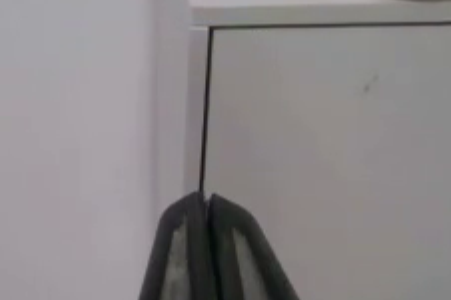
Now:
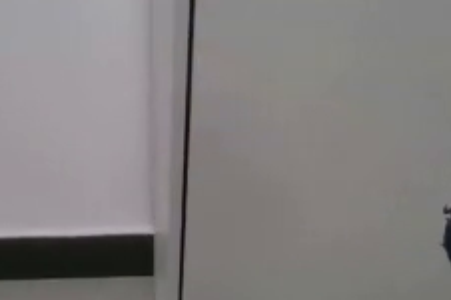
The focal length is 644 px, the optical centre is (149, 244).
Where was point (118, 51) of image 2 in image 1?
[127, 266]
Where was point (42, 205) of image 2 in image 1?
out of view
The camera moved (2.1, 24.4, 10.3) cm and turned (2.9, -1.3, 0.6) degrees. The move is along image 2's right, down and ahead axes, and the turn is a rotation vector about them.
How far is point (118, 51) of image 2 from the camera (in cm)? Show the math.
Match in image 1: (127, 266)
Lens distortion: small
Corrected for the turn = (127, 266) rotated by (-2.9, 1.3, -0.6) degrees = (142, 299)
Disparity in y = 299 - 51 = 248 px
Pixels from centre = 299 - 244 = 55 px
Depth = (focal length × move down - pixels from centre × move ahead) / disparity = (644 × 24.4 - 55 × 10.3) / 248 = (15713.6 - 566.5) / 248 = 15147.1 / 248 = 61.1 cm
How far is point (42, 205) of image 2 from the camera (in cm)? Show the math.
Match in image 1: out of view, so can't triangulate
Estimated depth ≈ 71.6 cm
